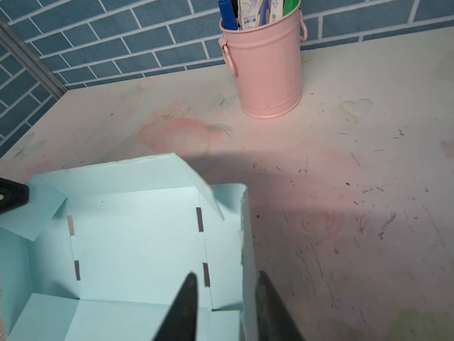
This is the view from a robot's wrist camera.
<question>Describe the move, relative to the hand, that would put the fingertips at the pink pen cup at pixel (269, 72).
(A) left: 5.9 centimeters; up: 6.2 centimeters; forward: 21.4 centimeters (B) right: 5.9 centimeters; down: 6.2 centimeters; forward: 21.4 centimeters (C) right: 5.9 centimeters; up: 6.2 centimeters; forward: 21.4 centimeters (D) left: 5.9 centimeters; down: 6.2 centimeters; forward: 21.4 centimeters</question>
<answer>C</answer>
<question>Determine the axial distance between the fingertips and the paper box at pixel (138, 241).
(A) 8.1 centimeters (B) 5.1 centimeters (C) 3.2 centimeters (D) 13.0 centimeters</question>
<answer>A</answer>
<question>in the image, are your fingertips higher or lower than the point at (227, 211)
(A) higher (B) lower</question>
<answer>B</answer>
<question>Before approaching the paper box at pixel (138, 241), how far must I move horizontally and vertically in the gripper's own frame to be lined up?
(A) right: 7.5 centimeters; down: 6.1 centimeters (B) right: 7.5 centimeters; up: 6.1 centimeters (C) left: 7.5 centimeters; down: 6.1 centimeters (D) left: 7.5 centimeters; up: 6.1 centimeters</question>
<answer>C</answer>
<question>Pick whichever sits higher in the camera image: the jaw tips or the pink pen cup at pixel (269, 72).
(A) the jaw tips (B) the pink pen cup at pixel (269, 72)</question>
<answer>B</answer>
